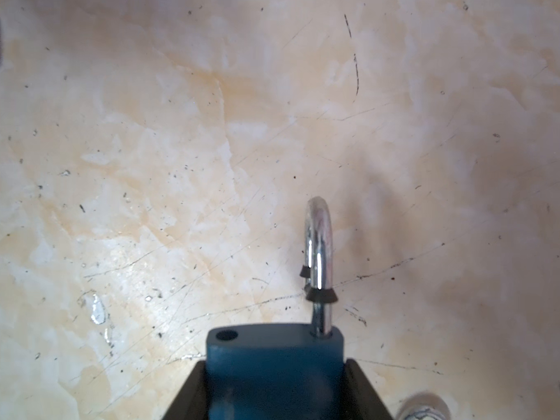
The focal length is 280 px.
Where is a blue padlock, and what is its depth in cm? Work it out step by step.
Location: (273, 365)
Opposite edges: (208, 334), (342, 334)
Size in pixels = 342 - 208 = 134 px
Physical size ≈ 4.3 cm
Distance from the camera = focal length · physical size / size in pixels = 280 · 4.3 / 134 = 9.0 cm
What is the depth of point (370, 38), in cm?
17.1
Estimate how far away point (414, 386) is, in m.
0.17
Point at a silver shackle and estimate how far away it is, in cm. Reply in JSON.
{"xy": [317, 271], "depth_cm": 8.9}
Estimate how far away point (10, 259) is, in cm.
17.4
